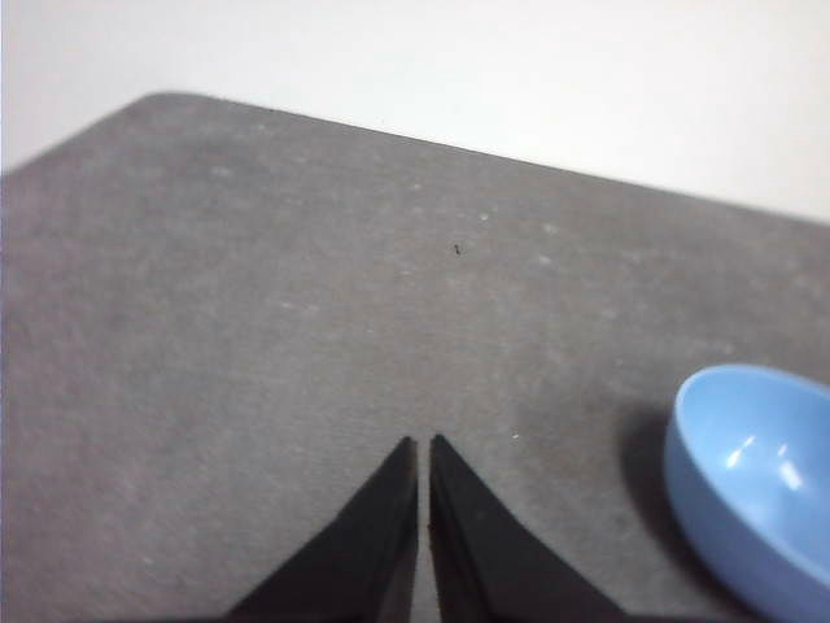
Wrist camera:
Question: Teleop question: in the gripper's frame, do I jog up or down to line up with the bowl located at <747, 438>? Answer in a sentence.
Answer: In the tool frame, pointing straight at the bowl located at <747, 438> requires the gripper to move down.

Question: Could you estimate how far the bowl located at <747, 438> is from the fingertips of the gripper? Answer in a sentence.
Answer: The gap from the gripper tips to the bowl located at <747, 438> is around 0.256 meters.

